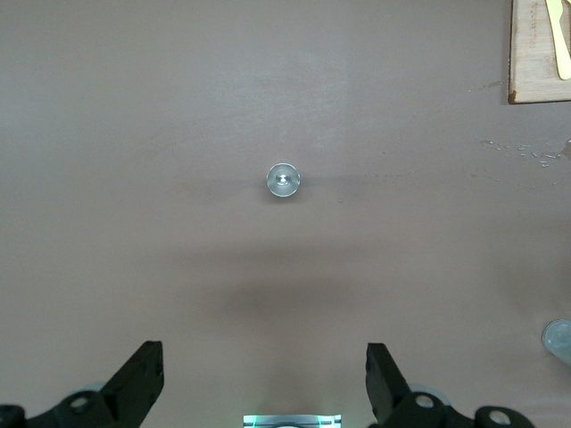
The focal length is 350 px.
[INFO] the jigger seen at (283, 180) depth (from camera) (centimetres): 60.0
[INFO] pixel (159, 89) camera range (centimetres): 58.3
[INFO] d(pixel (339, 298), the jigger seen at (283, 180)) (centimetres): 24.5
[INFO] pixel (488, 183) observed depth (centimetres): 61.6
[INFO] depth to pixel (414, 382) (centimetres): 68.0
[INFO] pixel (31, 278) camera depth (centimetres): 63.3
